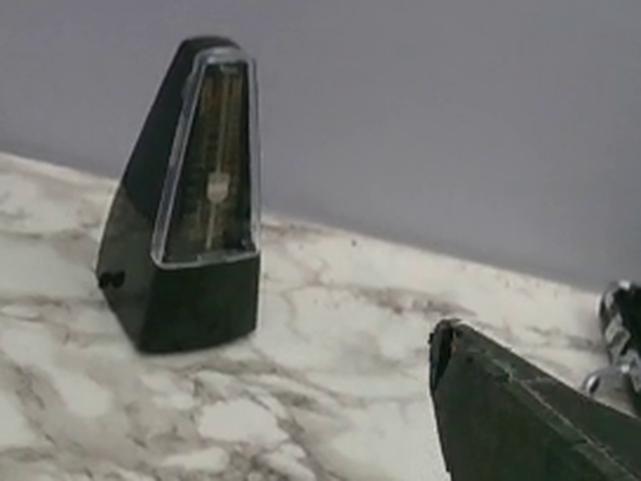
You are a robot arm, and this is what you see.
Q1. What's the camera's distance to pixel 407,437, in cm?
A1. 62.3cm

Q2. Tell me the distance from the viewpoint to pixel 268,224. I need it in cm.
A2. 79.3cm

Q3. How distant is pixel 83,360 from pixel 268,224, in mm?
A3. 240mm

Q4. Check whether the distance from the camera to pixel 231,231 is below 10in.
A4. no

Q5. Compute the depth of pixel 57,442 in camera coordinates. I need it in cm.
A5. 54.3cm

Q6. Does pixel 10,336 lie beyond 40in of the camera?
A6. no

